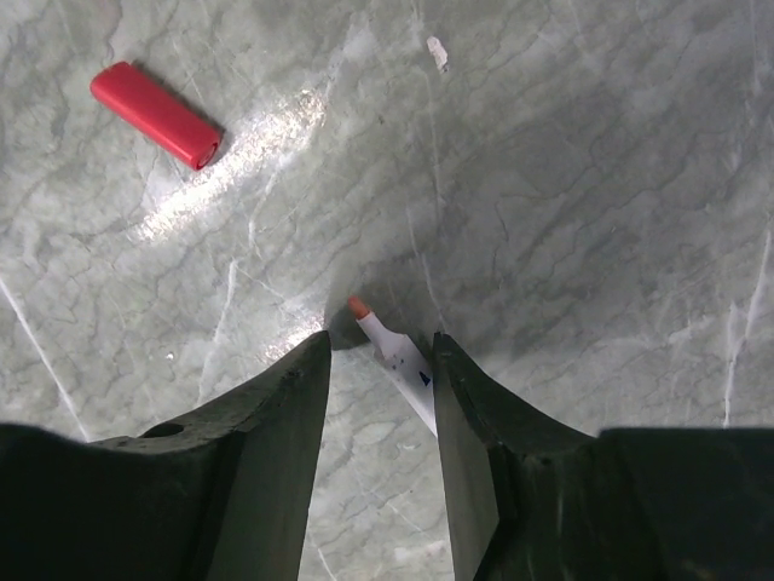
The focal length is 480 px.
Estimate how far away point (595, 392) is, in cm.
15.2
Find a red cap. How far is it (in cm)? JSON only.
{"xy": [122, 87], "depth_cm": 11.9}
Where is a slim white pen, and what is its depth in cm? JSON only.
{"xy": [399, 356], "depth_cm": 15.3}
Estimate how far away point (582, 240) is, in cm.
13.2
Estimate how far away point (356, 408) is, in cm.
16.5
